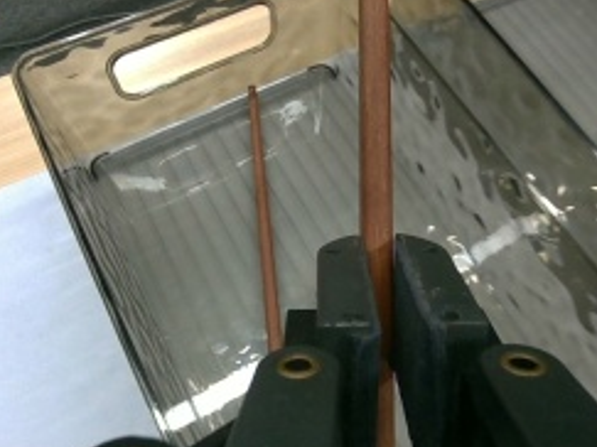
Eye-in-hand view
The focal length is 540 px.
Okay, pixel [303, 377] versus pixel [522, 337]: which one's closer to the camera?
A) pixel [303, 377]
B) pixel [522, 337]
A)
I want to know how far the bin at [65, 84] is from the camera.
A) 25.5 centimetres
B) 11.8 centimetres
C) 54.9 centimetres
A)
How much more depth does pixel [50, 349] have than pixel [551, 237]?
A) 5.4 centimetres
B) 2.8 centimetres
A)
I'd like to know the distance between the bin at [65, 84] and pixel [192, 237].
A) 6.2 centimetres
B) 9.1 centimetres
B)
